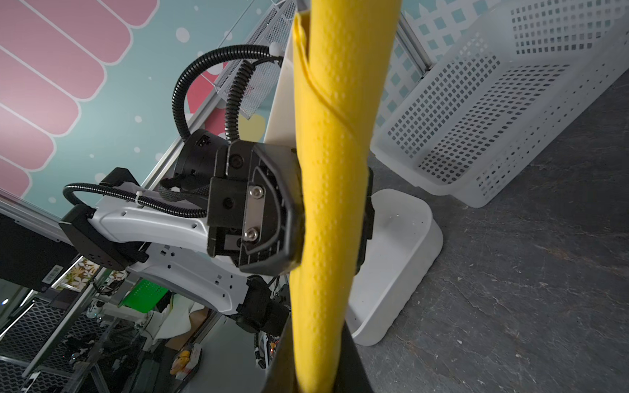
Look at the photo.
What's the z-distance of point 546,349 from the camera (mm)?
244

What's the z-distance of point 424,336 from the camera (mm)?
335

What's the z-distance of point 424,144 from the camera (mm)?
516

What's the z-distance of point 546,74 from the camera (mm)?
405

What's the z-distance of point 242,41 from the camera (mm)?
626

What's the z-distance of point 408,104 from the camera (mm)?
492

